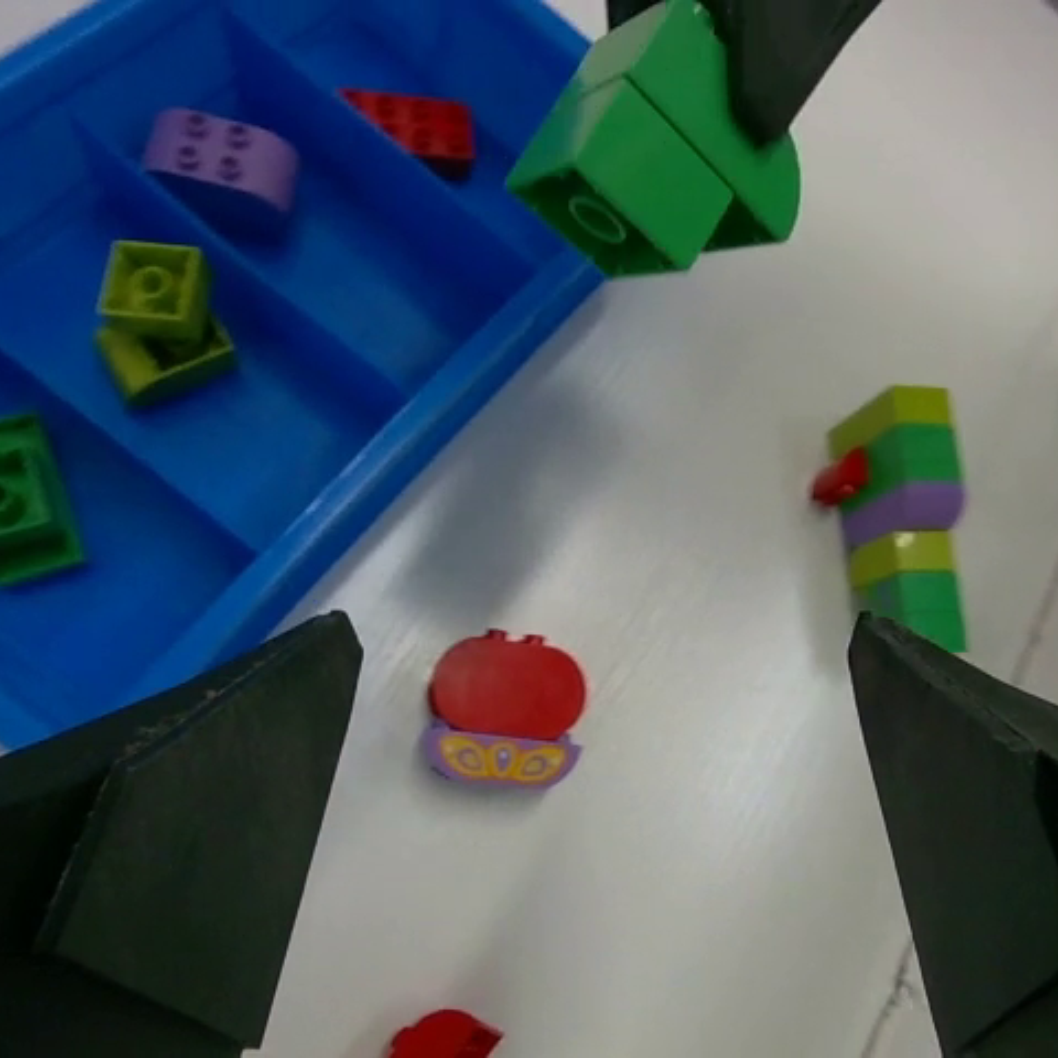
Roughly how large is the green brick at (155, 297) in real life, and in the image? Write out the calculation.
Actual size ~ 3.6 cm
Endpoints: (148, 336), (165, 245)
Size in the image = sqrt((165 - 148)**2 + (336 - 245)**2) = 93 px
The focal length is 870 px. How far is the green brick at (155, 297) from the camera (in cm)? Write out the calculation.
Distance from the camera = focal length * actual size / size in the image = 870 * 3.6 / 93 = 33.7 cm
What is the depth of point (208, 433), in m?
0.366
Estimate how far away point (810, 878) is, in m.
0.395
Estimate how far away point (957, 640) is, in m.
0.400
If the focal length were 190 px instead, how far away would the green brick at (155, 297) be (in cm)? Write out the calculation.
Distance from the camera = focal length * actual size / size in the image = 190 * 3.6 / 93 = 7.4 cm
